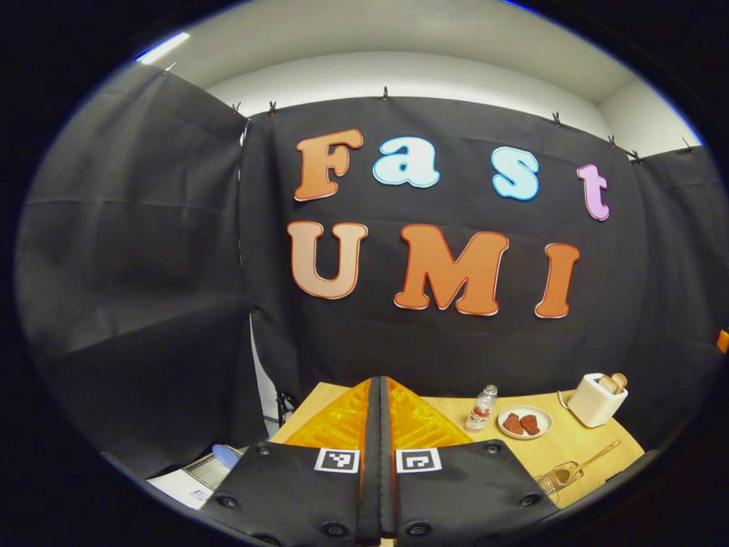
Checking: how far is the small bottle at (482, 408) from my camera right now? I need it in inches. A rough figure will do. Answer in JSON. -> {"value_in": 19}
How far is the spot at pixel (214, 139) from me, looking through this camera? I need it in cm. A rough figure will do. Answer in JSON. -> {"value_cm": 67}
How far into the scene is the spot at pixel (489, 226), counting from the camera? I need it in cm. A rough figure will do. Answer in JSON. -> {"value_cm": 66}
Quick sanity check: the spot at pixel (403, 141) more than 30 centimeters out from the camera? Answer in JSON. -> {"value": true}
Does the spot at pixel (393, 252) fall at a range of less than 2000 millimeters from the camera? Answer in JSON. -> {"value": true}
